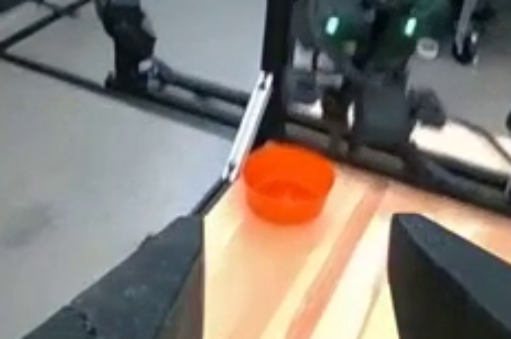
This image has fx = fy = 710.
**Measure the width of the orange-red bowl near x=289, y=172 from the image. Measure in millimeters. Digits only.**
112

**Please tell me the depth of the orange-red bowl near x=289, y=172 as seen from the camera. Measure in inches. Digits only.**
35.6

